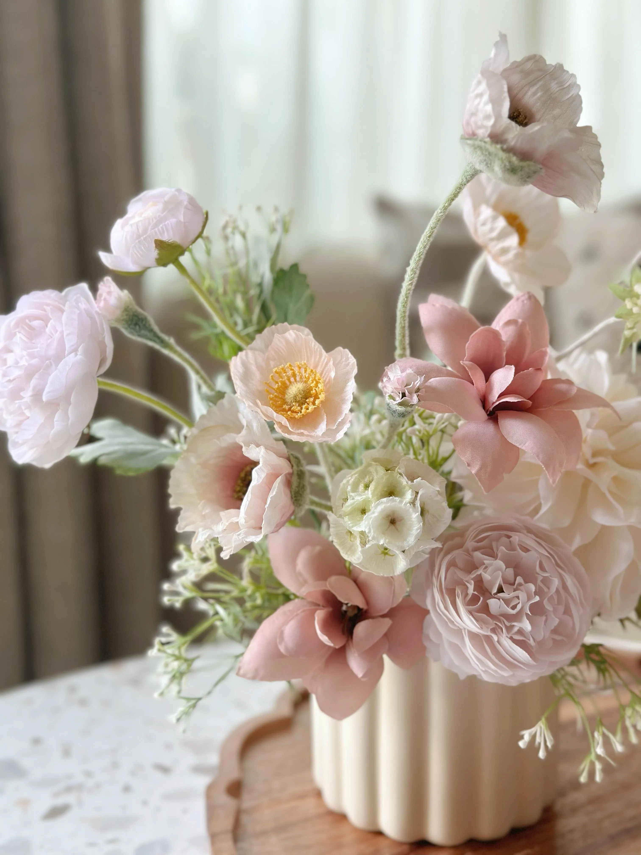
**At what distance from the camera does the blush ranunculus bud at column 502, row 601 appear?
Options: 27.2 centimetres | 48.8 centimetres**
48.8 centimetres

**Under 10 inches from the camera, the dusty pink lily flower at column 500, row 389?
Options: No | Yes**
No

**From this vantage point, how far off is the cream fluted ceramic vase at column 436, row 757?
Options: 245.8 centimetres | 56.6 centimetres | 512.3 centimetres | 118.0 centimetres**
56.6 centimetres

